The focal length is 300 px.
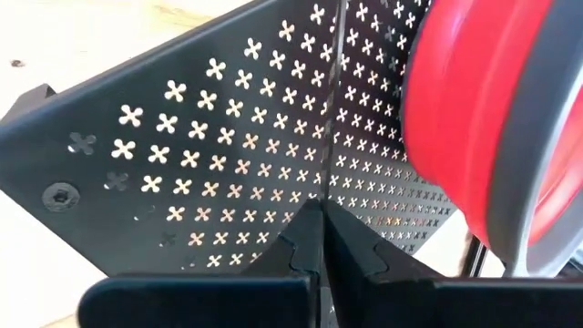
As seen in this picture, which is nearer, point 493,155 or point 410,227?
point 493,155

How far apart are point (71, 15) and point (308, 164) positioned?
0.17 meters

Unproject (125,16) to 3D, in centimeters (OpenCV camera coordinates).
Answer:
(-11.1, -9.9, 19.4)

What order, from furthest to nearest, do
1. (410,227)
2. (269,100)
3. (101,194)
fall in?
(410,227) → (269,100) → (101,194)

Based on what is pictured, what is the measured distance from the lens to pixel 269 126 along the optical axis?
126mm

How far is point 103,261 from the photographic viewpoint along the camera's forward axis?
0.10 m

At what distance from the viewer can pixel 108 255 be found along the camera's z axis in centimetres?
10.3

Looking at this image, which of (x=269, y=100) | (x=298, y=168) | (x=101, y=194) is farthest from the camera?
(x=298, y=168)

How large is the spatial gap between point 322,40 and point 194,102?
2.40 inches

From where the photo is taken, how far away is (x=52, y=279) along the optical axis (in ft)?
0.72

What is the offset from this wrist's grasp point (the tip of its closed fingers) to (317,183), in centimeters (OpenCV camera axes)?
(0.2, -1.0, 4.5)

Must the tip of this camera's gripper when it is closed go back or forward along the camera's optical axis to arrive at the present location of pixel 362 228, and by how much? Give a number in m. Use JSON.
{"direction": "back", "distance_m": 0.029}

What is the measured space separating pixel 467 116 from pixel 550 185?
0.477 feet

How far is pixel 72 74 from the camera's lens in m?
0.19

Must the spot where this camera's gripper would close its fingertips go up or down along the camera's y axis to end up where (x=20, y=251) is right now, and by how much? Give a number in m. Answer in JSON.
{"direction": "down", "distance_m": 0.041}

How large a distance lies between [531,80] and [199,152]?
113 millimetres

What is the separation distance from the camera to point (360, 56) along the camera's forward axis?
141 millimetres

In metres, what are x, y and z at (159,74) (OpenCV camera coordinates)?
(-0.043, -0.030, 0.095)

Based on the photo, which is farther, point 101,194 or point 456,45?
point 456,45

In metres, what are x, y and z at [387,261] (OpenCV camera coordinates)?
(0.020, 0.020, 0.063)

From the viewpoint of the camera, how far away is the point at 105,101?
8.8 centimetres

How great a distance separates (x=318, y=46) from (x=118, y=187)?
0.09 meters

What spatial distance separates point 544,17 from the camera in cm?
8.8

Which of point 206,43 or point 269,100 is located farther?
point 269,100

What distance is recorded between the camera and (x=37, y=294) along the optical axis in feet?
0.72

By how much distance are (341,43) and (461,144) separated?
0.07 metres

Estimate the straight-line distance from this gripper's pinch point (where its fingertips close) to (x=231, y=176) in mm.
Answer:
41
